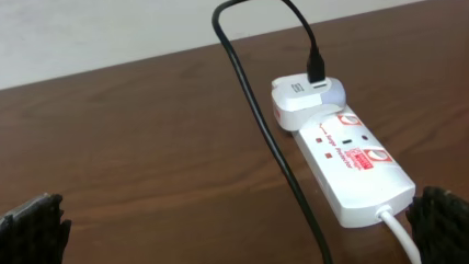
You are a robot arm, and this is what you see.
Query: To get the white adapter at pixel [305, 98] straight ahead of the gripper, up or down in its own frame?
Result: down
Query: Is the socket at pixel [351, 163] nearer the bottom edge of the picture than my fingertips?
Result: no
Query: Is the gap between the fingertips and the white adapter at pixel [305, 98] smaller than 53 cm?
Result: yes
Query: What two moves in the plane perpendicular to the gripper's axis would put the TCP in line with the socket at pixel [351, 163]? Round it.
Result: 10 cm right / 10 cm down
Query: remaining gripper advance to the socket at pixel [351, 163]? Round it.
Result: 17 cm
